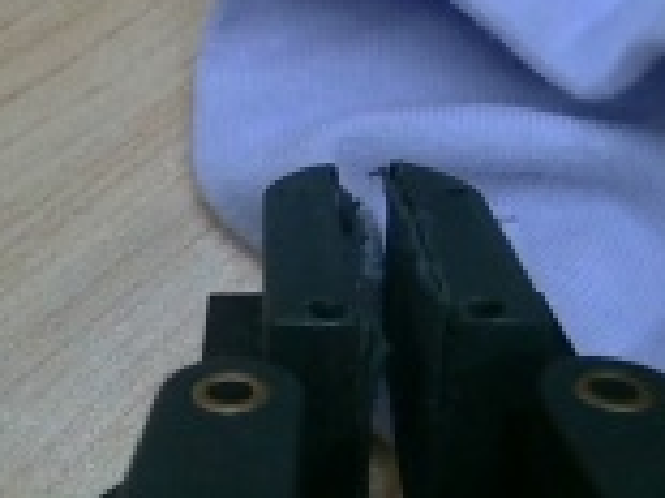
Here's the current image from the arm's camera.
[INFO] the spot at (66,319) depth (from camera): 109 mm
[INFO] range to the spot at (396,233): 90 mm
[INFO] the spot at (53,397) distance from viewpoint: 106 mm
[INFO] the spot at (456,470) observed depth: 77 mm
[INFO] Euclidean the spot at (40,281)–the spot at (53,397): 14 mm
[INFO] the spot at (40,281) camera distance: 111 mm
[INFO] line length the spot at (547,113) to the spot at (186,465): 59 mm
